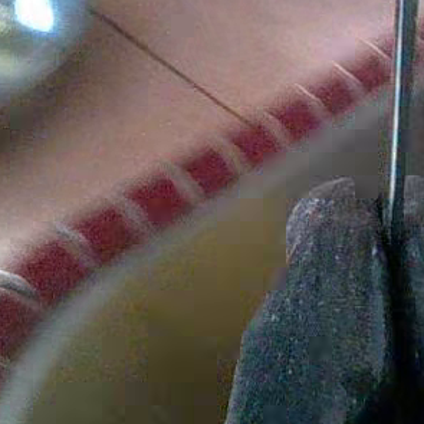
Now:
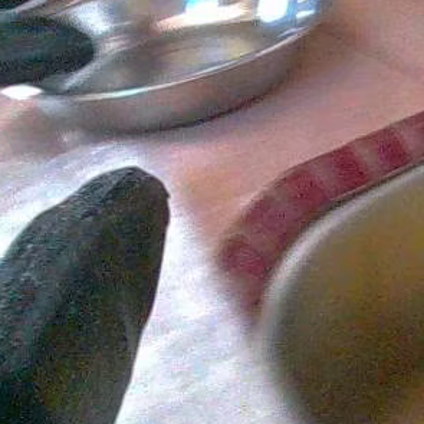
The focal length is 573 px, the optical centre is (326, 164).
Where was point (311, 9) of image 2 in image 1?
[74, 22]
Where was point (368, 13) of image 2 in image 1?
[171, 7]
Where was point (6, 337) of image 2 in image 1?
on the gripper
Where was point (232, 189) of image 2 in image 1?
out of view
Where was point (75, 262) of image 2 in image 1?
on the gripper
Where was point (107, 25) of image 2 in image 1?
out of view
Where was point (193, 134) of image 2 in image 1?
out of view
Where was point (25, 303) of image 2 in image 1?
on the gripper
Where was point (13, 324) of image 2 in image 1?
on the gripper
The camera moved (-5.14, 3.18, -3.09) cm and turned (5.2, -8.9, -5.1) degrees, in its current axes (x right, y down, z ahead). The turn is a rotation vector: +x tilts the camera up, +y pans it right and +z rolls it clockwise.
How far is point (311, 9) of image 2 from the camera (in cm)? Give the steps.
In image 1: (74, 22)
Lens distortion: small
Without the rotation = (74, 22) rotated by (-5.2, 8.9, 5.1) degrees = (188, 66)
Parallax in x = 188 − 311 = -123 px
Pixels from centre = 188 − 326 = -138 px
Depth = (focal length × move right − pixels from centre × move ahead) ÷ parallax = (573 × (-5.14) − (-138) × (-3.09)) ÷ (-123) = (-2945.22 − 426.42) ÷ (-123) = -3371.64 ÷ (-123) = 27.4 cm
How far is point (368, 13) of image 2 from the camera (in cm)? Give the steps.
In image 1: (171, 7)
Lens distortion: small
Without the rotation = (171, 7) rotated by (-5.2, 8.9, 5.1) degrees = (277, 57)
Parallax in x = 277 − 368 = -91 px
Pixels from centre = 277 − 326 = -49 px
Depth = (focal length × move right − pixels from centre × move ahead) ÷ parallax = (573 × (-5.14) − (-49) × (-3.09)) ÷ (-91) = (-2945.22 − 151.41) ÷ (-91) = -3096.63 ÷ (-91) = 34.0 cm
